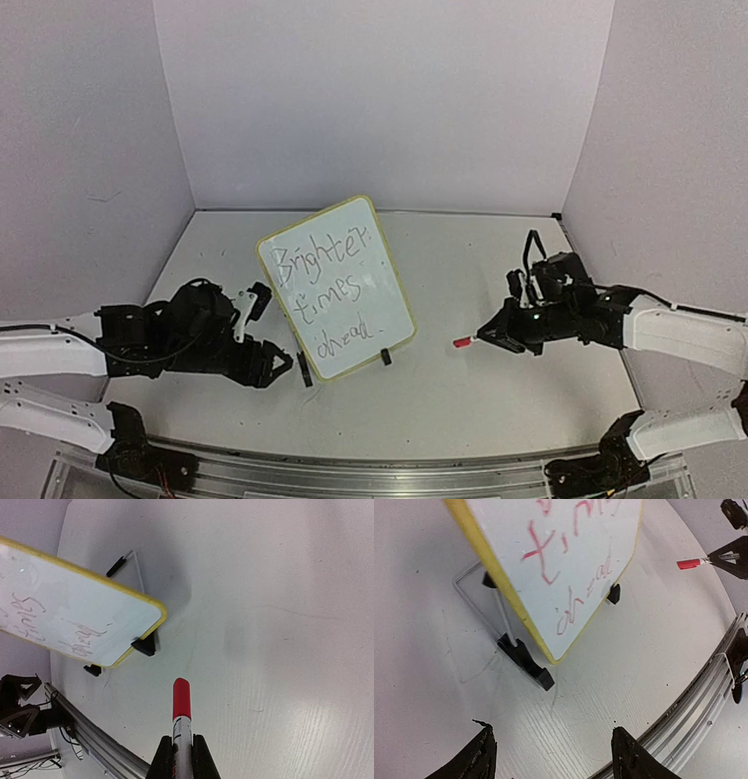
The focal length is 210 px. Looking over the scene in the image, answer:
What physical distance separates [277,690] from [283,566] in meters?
0.115

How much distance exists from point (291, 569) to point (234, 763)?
0.214 metres

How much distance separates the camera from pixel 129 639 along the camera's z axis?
0.835 feet

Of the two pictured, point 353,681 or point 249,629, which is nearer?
point 353,681

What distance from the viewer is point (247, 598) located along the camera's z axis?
0.195m

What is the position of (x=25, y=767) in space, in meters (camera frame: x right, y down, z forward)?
(-0.667, 0.535, 0.554)

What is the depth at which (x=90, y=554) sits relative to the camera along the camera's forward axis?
41.1 centimetres

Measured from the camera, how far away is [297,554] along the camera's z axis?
0.160 metres

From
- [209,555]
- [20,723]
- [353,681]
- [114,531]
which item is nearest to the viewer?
[353,681]

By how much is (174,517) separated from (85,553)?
29.6 cm

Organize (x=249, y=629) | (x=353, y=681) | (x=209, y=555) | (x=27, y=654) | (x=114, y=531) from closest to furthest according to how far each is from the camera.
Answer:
(x=353, y=681), (x=249, y=629), (x=209, y=555), (x=114, y=531), (x=27, y=654)

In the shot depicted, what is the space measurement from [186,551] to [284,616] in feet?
0.467

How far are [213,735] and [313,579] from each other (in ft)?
0.640

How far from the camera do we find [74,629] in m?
0.234

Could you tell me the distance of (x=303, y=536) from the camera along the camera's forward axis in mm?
155

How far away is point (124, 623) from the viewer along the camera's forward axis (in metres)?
0.222

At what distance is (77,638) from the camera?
256 millimetres

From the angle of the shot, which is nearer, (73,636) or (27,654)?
(73,636)

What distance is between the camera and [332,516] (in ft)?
0.439

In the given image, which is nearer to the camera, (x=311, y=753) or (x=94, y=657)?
(x=311, y=753)

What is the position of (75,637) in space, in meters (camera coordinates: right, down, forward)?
(-0.151, -0.003, 0.252)

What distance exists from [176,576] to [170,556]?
3.2 cm

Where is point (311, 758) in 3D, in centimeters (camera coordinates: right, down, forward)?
(12.0, 11.4, 15.0)
